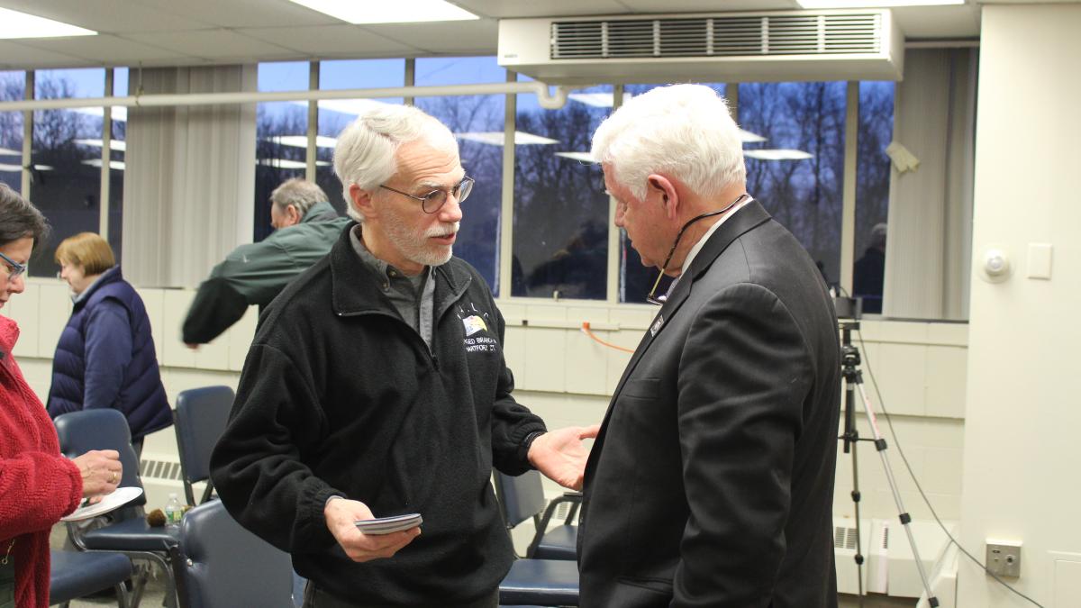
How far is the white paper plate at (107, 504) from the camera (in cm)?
212.1
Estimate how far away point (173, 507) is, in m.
4.254
